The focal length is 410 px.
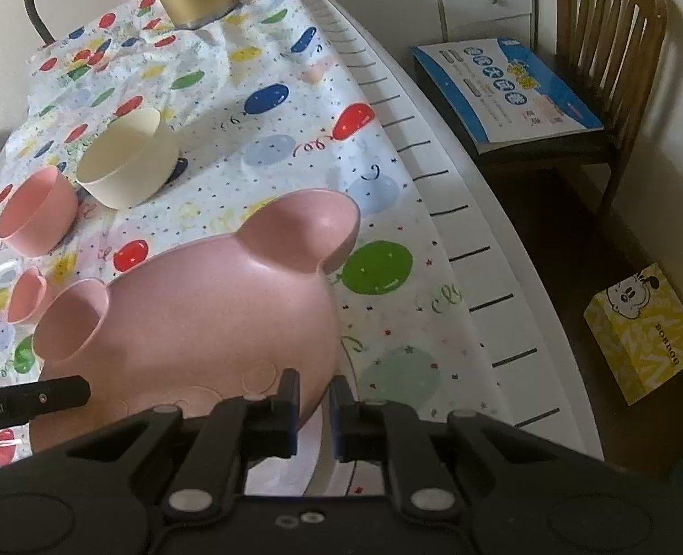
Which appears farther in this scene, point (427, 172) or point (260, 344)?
point (427, 172)

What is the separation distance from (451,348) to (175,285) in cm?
16.3

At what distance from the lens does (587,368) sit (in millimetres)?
876

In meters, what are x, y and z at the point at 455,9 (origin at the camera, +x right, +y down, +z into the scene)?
(0.301, -0.683, 0.859)

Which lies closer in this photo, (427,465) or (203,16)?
(427,465)

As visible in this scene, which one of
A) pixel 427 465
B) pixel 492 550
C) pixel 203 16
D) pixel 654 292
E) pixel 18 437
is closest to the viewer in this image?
pixel 492 550

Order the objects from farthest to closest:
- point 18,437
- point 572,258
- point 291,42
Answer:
point 572,258
point 291,42
point 18,437

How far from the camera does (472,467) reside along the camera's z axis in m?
0.07

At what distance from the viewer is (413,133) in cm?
33.9

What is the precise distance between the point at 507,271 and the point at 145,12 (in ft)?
3.24

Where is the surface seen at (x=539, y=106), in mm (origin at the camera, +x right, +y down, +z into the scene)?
(420, -357, 738)

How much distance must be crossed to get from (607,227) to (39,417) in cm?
125.3

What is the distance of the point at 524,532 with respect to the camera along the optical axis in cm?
4.6

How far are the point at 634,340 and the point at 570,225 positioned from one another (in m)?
0.40

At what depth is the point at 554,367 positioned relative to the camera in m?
0.21

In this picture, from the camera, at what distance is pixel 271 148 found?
1.238 ft

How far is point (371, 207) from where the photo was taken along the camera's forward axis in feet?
0.99

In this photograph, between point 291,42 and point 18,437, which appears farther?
point 291,42

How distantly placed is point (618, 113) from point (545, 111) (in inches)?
6.92

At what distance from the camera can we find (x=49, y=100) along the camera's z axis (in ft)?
2.37

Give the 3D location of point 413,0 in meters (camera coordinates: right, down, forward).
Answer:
(0.186, -0.672, 0.826)

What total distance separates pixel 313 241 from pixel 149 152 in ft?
0.80

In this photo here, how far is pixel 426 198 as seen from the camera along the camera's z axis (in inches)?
11.78
